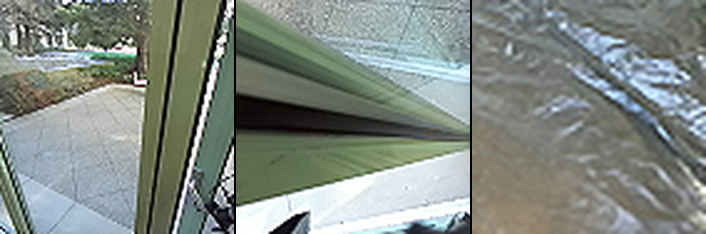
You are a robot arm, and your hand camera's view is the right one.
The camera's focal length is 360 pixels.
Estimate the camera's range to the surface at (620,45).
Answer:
15.4 centimetres
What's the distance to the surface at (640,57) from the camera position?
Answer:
15.0 centimetres
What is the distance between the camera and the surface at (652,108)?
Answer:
13.9 centimetres
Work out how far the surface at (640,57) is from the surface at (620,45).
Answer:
1.1 centimetres
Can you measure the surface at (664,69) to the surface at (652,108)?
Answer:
1.8 centimetres
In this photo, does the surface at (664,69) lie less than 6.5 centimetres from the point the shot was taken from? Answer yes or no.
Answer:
No
